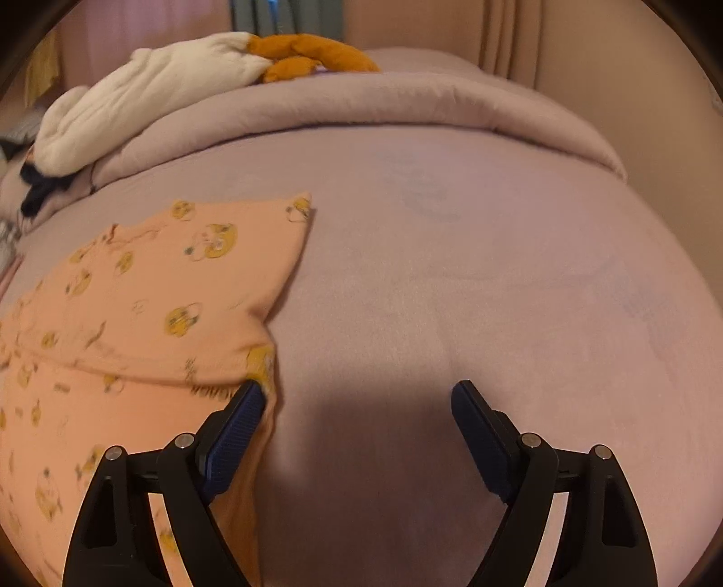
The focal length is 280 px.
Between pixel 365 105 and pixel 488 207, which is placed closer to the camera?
pixel 488 207

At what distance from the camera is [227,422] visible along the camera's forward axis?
0.272 feet

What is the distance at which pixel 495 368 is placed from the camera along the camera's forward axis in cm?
13.8

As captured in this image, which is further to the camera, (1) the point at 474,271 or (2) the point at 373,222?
(2) the point at 373,222

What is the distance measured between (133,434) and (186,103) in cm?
53.9

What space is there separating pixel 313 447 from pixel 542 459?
9.6 centimetres

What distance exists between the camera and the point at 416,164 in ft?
0.906

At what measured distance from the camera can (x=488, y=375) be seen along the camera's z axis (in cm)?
13.6

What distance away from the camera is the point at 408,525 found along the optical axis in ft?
0.316

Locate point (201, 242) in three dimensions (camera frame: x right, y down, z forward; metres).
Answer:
(-0.132, -0.059, 0.201)

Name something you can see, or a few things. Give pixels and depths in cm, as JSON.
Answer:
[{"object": "mauve bedspread", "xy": [452, 280], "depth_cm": 17.3}, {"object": "rolled duvet", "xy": [406, 109], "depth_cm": 31.9}, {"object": "peach garment", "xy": [149, 289], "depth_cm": 17.6}]

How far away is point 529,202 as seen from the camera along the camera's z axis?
239 millimetres

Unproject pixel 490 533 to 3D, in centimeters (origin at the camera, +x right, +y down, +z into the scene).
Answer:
(6.1, 10.3, 9.0)

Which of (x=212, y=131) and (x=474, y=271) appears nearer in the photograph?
(x=474, y=271)

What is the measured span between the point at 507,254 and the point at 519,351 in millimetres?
84

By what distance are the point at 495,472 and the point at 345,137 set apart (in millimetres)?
388

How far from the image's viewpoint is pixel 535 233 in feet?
0.681

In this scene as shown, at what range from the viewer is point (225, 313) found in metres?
0.161
